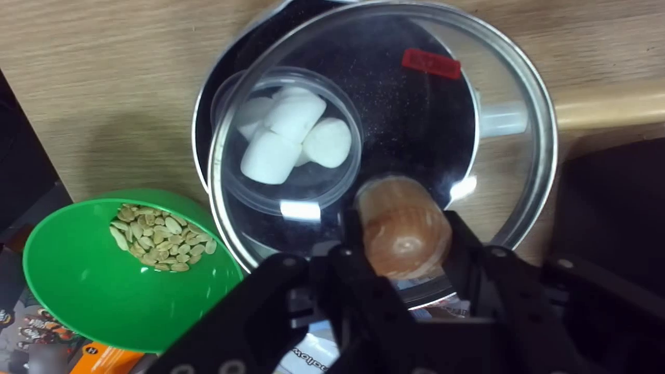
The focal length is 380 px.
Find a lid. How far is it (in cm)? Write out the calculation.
Pixel: (453, 123)
Edge pixels: (212, 144), (553, 114)
Size in pixels = √((553 − 212)² + (144 − 114)²) = 342 px
Actual size ≈ 15.9 cm
Depth = focal length × actual size ÷ size in pixels = 380 × 15.9 ÷ 342 = 17.7 cm
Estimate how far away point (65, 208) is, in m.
0.245
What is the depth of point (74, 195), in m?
0.317
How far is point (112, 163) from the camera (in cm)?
30.4
